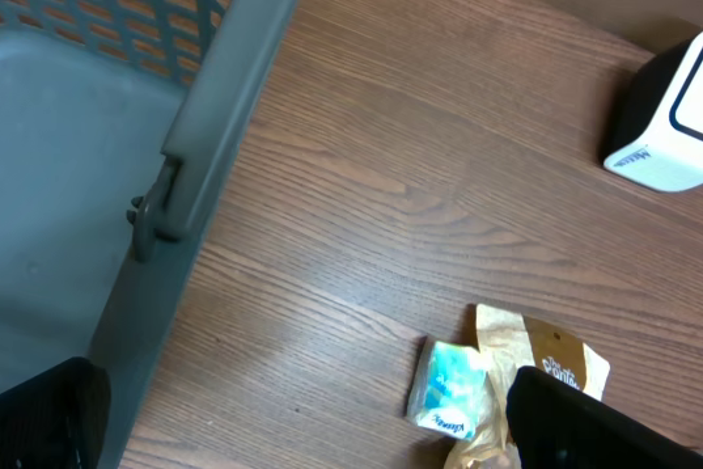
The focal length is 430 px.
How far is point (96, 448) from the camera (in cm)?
9.2
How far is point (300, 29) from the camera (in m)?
0.415
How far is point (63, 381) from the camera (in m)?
0.083
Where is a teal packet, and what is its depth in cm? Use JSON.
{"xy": [449, 391], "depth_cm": 35.1}
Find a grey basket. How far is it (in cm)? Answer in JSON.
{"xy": [45, 88], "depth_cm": 34.8}
